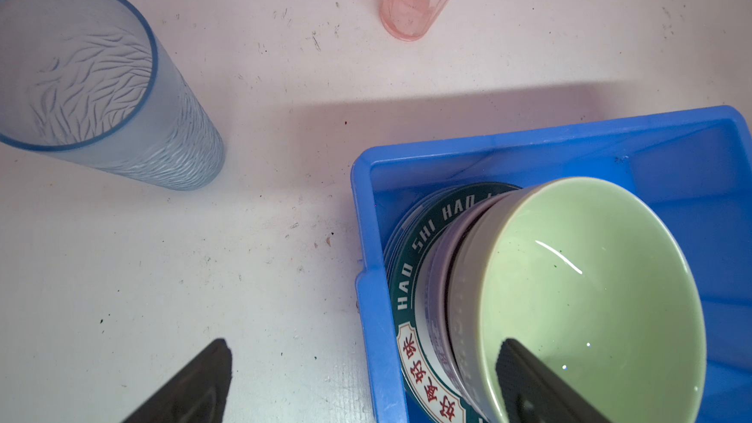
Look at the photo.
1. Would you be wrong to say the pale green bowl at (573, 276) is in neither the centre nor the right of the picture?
yes
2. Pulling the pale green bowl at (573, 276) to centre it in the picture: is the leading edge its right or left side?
left
